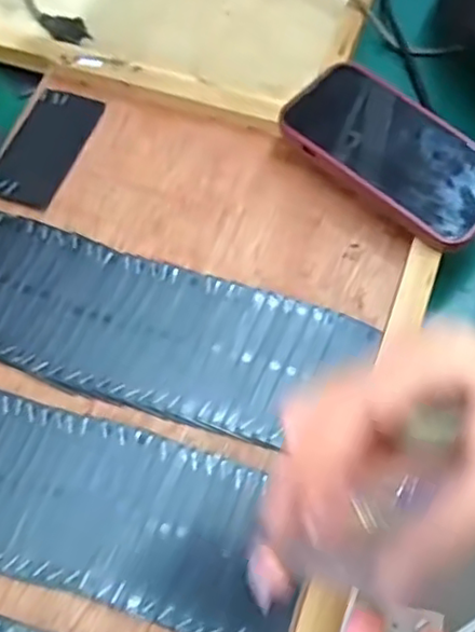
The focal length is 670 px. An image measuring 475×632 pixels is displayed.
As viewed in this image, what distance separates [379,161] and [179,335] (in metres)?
0.168

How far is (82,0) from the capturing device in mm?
591

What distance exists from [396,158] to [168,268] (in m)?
0.161

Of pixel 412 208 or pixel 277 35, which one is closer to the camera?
pixel 412 208

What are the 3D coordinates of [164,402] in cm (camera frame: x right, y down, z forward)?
(-4.1, 5.2, 39.4)

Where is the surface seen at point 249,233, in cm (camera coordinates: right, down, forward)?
(1.0, -5.3, 45.1)

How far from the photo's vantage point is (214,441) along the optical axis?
0.386 metres

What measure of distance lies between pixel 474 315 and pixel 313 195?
0.136m

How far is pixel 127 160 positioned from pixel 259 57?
0.148 metres

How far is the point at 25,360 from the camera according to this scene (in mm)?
418

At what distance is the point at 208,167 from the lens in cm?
47.8

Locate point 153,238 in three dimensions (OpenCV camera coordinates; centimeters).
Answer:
(-5.2, -4.8, 45.4)

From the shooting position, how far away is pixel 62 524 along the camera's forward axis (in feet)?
1.203

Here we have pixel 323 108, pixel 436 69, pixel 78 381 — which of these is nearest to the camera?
pixel 78 381

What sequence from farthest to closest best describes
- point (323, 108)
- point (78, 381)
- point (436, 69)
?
point (436, 69) → point (323, 108) → point (78, 381)

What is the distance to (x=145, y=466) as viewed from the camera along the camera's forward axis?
1.241ft

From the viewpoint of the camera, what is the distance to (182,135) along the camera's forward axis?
0.493 meters

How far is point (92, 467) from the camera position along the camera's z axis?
1.244 ft

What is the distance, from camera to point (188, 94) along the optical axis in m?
0.489

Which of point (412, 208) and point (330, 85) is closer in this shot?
point (412, 208)

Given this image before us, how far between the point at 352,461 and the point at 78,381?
24.7 centimetres

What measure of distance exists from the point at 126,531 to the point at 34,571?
5.1 centimetres

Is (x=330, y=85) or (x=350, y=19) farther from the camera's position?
(x=350, y=19)
